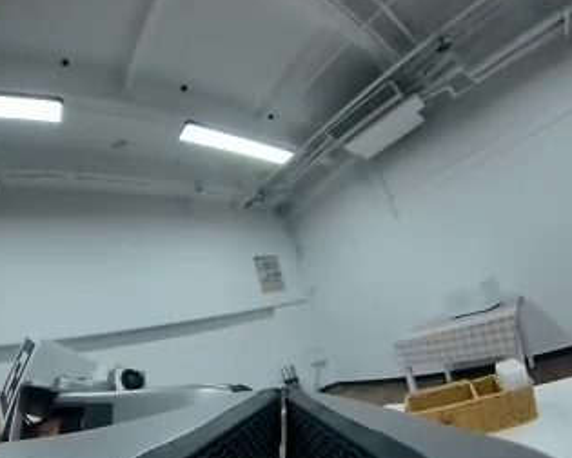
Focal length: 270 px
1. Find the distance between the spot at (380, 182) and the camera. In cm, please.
346.0 cm.
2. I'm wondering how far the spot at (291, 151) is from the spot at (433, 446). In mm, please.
2907 mm.
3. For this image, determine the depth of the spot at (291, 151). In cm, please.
284.0 cm.
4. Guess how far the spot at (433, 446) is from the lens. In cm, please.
6.9 cm.
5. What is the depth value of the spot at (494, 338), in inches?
60.3 in.
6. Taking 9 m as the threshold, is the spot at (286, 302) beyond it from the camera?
No.
